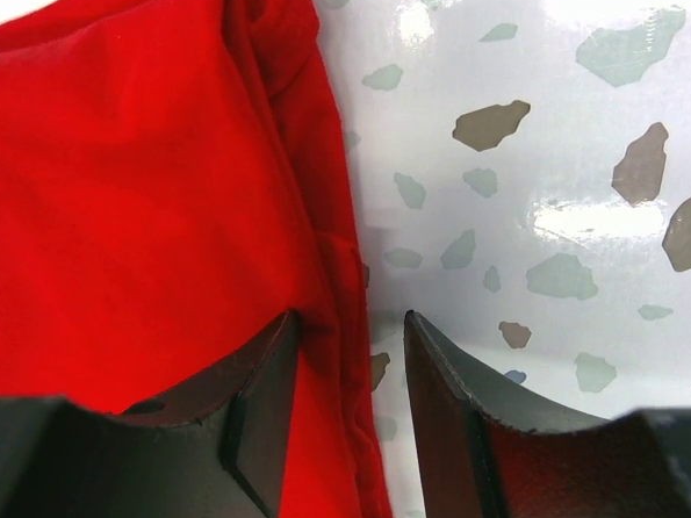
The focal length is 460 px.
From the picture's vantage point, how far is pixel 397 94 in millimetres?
122

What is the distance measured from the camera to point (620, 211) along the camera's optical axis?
0.120 m

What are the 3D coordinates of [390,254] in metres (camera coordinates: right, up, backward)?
(0.014, 0.001, -0.142)

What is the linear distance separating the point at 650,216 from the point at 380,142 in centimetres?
7.5

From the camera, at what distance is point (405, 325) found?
5.78 inches

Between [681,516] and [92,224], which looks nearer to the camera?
[681,516]

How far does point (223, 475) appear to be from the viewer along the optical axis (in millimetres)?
67

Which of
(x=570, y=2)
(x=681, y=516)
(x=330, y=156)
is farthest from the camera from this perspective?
(x=330, y=156)

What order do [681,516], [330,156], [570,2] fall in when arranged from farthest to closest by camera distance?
[330,156]
[570,2]
[681,516]

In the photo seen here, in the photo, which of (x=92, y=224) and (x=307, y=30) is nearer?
(x=307, y=30)

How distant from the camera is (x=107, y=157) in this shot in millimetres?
127

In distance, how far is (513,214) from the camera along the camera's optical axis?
12.7 centimetres

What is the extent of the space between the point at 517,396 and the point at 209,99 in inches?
3.83

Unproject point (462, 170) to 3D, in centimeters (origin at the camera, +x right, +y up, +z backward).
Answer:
(3.2, 2.5, -12.6)

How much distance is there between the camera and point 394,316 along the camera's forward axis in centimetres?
15.1

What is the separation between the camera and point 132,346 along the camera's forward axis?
0.162 meters

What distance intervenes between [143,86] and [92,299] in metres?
0.079

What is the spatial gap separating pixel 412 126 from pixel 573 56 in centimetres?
4.2

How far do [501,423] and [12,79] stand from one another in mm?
142

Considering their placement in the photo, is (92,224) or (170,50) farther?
(92,224)

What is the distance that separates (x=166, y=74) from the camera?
11.3cm

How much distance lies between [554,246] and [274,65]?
9.0 cm

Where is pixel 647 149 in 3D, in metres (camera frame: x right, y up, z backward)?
(0.076, 0.027, -0.112)
